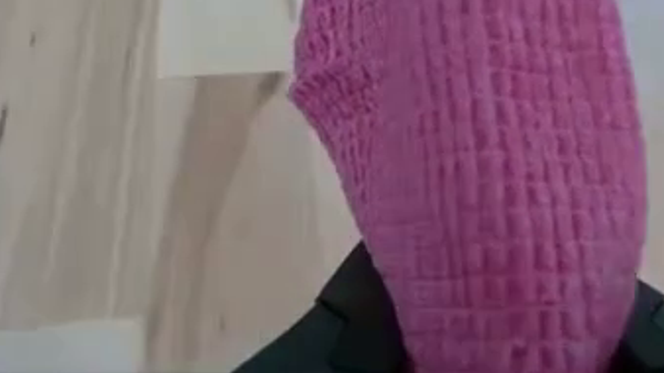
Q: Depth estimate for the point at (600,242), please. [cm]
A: Roughly 6.1cm from the viewpoint.
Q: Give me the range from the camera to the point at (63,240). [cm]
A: 17.2cm.
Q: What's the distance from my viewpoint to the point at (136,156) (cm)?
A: It's roughly 18.4cm from the lens.
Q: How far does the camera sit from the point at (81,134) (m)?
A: Looks like 0.187m.
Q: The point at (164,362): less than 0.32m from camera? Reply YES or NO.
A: YES
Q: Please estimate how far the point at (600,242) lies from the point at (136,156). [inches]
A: Around 5.8in, point to point.
